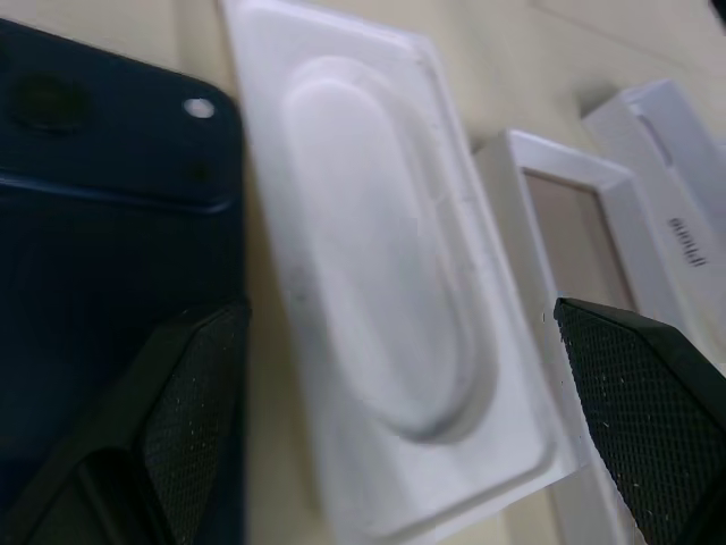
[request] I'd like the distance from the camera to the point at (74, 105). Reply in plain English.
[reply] Depth: 4.6 inches.
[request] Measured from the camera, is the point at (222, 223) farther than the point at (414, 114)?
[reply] No.
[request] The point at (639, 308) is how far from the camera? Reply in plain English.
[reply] Roughly 10.4 inches.
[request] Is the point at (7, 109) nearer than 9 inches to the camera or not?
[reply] Yes.
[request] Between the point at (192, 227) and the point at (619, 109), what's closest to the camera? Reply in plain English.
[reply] Should be the point at (192, 227).
